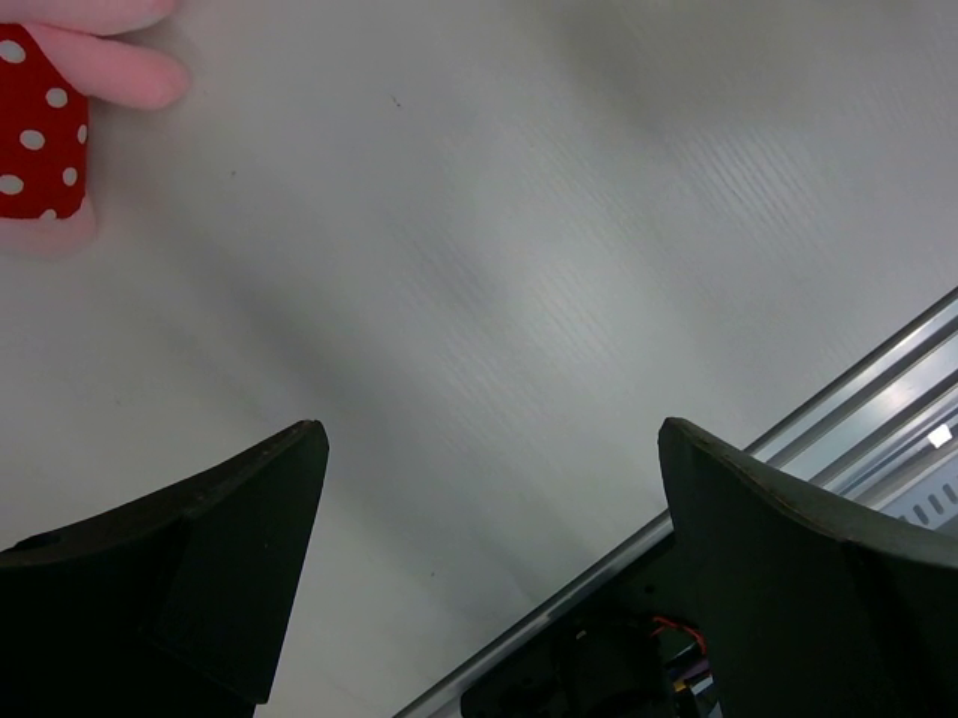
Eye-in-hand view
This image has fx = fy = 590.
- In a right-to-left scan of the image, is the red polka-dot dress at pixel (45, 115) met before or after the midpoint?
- after
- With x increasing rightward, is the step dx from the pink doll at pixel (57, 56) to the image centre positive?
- yes
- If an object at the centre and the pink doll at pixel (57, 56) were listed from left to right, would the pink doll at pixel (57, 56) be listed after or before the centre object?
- before
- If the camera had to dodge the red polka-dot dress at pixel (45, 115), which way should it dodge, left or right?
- right
